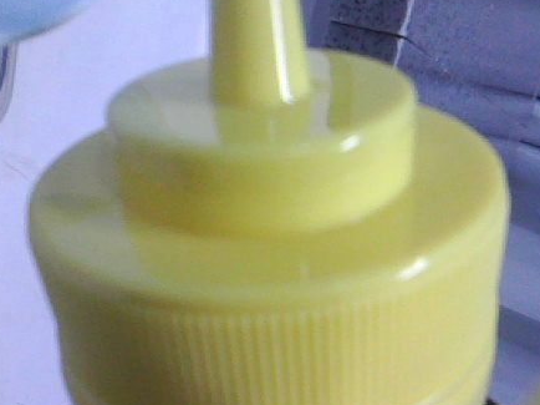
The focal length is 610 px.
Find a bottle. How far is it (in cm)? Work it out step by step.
Position in the image: (269, 252)
Edges: (45, 282), (498, 282)
Apparent size = 498 - 45 = 453 px
Physical size ≈ 5.4 cm
Distance = focal length · physical size / apparent size = 610 · 5.4 / 453 = 7.3 cm
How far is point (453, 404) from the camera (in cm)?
7.7
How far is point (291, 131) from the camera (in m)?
0.068
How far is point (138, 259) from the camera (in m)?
0.066
